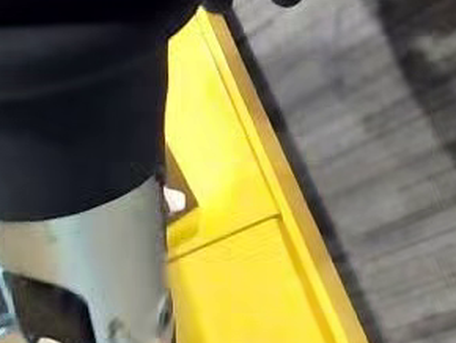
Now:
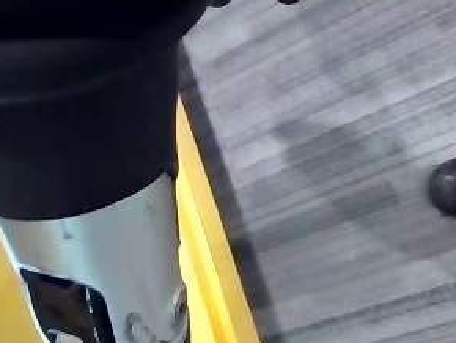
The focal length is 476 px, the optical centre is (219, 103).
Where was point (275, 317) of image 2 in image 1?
out of view
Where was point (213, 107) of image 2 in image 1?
[379, 287]
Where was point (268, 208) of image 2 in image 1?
out of view
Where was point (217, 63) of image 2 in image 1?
[378, 233]
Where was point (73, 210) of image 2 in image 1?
on the gripper
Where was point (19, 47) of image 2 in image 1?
on the gripper
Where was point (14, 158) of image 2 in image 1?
on the gripper
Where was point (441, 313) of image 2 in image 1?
out of view
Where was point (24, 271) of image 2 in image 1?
on the gripper
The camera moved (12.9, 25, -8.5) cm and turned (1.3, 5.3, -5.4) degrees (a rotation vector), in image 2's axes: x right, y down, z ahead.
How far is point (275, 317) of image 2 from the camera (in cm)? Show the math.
Match in image 1: out of view, so can't triangulate
Depth by eye ≈ 60.6 cm
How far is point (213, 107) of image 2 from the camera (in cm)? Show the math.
Match in image 1: (379, 287)
Lens distortion: small
With the camera's turn undone = (379, 287) rotated by (-1.3, -5.3, 5.4) degrees = (315, 307)
Shift in y = 307 - 107 = 200 px
Pixels from centre = 307 - 103 = 204 px
Depth = (focal length * move down - pixels from centre * move ahead) / shift = (476 * 25 - 204 * (-8.5)) / 200 = (11900 - (-1734)) / 200 = 13634 / 200 = 68.2 cm
